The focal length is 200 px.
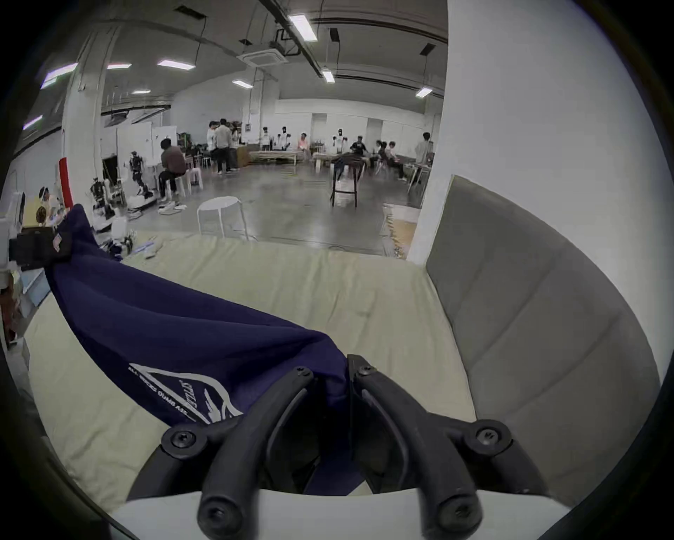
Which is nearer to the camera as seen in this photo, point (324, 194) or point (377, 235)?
point (377, 235)

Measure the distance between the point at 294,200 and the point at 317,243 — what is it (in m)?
1.37

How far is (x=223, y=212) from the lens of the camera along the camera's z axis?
4.014 ft

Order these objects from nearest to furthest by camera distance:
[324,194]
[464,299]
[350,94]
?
[464,299] < [324,194] < [350,94]

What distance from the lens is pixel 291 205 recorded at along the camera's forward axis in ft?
9.05

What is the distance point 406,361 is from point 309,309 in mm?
281

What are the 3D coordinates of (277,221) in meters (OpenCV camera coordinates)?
(-0.696, -0.577, 2.238)

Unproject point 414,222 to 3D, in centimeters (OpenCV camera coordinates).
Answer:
(106.2, -66.2, 255.3)

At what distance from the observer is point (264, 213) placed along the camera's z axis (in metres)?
2.41

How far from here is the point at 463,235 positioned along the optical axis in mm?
492

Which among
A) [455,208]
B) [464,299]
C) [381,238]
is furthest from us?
[381,238]

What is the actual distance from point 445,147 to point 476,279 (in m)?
0.74

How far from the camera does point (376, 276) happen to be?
0.68 meters

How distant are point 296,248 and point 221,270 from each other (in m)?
0.30

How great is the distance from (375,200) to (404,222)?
3.537ft

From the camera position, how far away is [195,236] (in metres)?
0.79

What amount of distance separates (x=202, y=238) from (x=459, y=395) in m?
1.08

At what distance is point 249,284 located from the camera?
575 millimetres

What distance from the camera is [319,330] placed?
1.549ft

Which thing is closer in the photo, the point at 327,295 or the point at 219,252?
the point at 327,295

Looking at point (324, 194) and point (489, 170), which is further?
point (324, 194)

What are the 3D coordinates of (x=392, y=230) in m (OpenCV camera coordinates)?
(0.646, -0.473, 2.236)

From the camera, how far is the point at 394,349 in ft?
1.46
